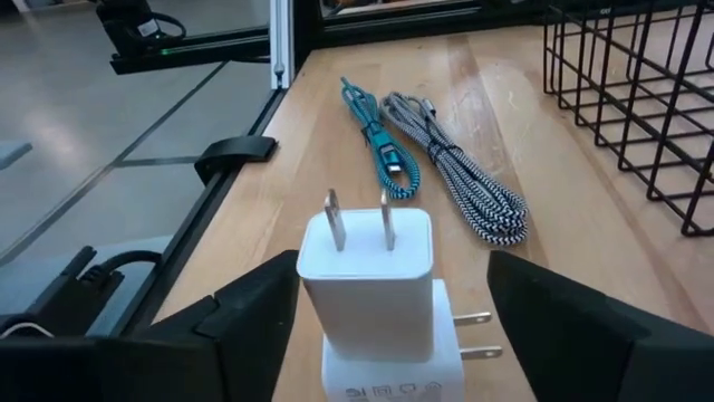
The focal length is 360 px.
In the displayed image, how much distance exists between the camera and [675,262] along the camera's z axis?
0.15 m

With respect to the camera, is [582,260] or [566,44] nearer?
[582,260]

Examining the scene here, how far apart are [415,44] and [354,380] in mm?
384

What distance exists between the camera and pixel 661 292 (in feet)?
0.47

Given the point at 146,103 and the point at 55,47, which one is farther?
the point at 55,47

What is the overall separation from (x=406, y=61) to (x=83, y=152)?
2624mm

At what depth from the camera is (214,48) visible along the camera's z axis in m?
0.47

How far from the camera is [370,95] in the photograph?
0.988ft

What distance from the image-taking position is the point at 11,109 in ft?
9.76

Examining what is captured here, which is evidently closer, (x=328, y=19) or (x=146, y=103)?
(x=328, y=19)

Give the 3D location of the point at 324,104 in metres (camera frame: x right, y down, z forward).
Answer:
(-0.031, -0.089, 0.325)

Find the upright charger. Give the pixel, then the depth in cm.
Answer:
[366, 262], 8.5 cm

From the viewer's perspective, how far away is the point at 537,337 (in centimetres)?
8.2

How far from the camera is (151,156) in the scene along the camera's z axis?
2.09 metres

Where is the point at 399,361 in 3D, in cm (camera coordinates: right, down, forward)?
(1.2, 4.8, 11.0)

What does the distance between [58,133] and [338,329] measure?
3284mm

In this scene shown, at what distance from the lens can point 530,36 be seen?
378 millimetres

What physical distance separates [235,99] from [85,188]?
1.07 metres
